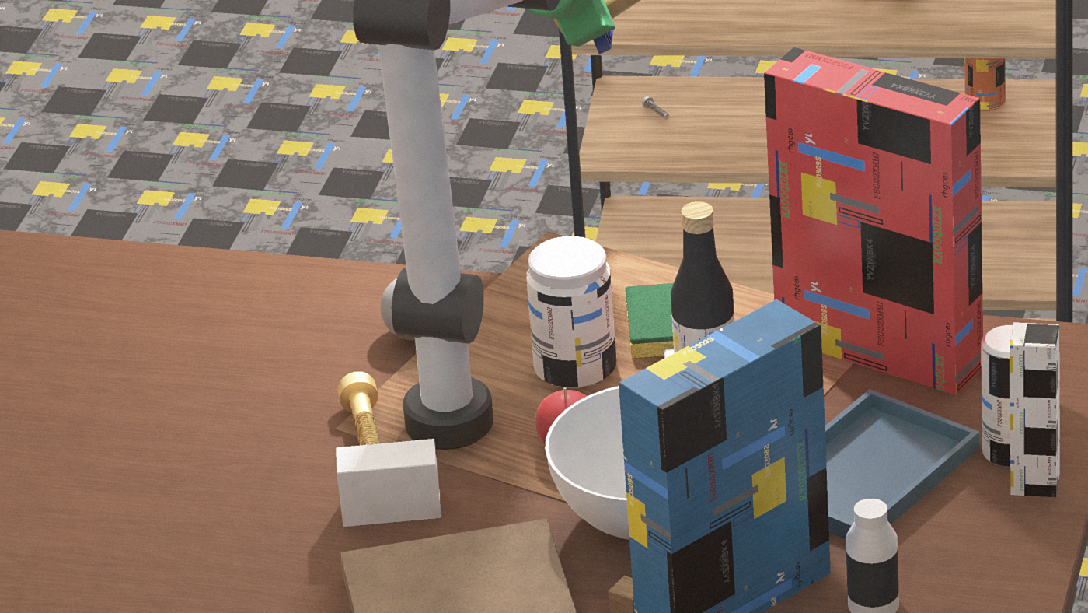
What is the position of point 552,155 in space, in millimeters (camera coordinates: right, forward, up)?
(12, 6374, 223)

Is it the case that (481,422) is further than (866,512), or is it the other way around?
(481,422)

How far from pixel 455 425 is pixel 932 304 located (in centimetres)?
47.6

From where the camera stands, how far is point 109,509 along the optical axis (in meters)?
4.137

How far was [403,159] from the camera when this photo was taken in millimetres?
4006

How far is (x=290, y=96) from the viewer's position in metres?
6.569

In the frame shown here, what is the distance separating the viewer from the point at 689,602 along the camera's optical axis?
3861mm

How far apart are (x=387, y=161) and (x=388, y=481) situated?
7.753ft

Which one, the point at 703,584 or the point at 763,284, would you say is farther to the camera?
the point at 763,284

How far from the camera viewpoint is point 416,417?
4171 mm

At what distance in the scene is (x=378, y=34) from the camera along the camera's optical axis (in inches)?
154.23

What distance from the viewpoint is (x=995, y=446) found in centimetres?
408.2

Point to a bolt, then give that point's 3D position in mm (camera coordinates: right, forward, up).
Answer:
(360,404), at (-179, 4203, -96)

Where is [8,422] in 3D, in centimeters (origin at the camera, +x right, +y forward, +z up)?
(-53.2, 427.2, -11.5)

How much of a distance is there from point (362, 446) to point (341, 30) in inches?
106.37

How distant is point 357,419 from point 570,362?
0.218 meters

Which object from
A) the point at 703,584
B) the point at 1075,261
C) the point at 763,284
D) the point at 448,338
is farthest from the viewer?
the point at 1075,261

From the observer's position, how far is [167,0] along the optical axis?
684.2 centimetres

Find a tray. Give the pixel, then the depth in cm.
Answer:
[888,456], 411.9 cm
